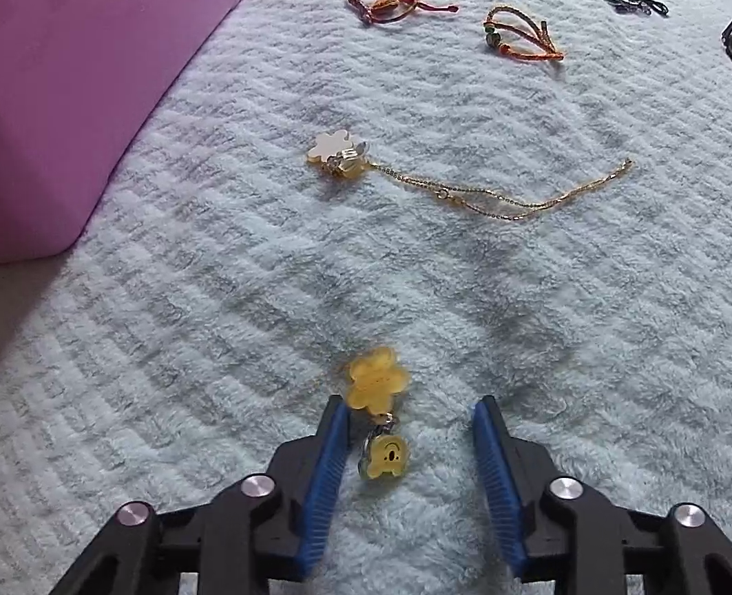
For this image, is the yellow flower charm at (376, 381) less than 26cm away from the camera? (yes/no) Yes
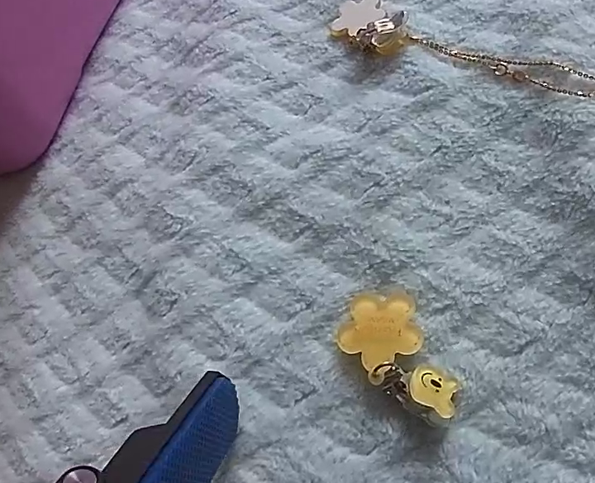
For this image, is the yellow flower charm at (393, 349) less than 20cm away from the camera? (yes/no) Yes
